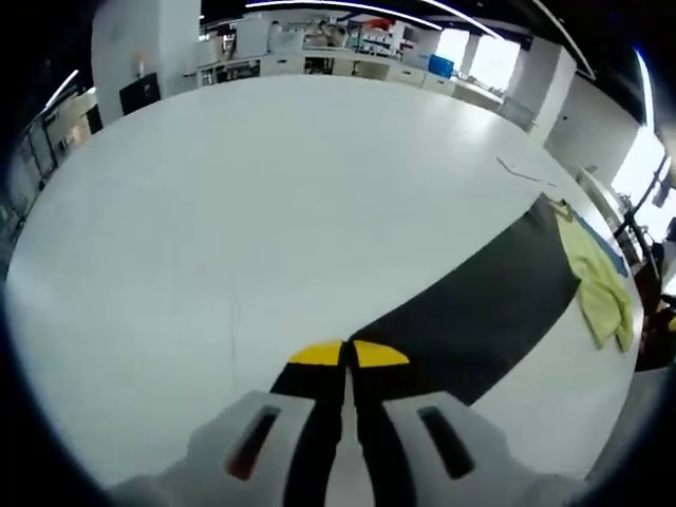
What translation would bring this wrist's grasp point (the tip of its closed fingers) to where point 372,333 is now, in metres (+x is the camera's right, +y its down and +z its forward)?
(0.019, 0.003, 0.008)

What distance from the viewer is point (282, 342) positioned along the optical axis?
12.7cm

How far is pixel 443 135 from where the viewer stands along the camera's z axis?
0.371m

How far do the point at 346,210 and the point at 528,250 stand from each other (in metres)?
0.220

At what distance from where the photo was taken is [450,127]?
423mm

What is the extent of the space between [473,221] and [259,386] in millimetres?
253

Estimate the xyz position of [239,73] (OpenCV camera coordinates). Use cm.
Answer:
(-141.5, -230.3, 201.1)

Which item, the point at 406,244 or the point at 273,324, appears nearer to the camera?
the point at 273,324

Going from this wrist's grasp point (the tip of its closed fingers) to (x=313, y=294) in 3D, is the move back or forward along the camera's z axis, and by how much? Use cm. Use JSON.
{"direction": "forward", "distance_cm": 2.6}

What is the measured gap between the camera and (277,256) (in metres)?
0.164

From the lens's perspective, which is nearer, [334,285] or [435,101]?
[334,285]

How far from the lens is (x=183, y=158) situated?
0.773 ft

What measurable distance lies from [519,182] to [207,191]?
1.657 feet

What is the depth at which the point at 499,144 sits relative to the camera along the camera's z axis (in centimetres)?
44.4

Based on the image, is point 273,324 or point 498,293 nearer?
point 273,324

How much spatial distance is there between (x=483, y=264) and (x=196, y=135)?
1.458 ft

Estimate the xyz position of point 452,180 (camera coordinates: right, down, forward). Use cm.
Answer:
(14.4, -9.1, 26.8)

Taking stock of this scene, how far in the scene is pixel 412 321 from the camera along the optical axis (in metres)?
0.141

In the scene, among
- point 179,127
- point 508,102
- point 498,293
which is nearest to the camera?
point 498,293

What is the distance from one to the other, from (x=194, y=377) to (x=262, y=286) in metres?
0.083

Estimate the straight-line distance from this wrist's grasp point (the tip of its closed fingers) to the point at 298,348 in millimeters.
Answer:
30

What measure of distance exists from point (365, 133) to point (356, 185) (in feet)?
0.468

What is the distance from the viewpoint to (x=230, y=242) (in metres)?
0.166

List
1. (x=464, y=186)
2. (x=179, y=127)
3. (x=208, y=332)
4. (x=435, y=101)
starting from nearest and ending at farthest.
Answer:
1. (x=208, y=332)
2. (x=464, y=186)
3. (x=179, y=127)
4. (x=435, y=101)

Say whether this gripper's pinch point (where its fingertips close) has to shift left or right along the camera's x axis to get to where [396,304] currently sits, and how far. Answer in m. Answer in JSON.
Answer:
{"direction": "right", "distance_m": 0.038}

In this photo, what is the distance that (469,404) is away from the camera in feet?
0.342

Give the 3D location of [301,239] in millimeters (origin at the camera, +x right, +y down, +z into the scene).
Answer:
(-36, -7, 177)
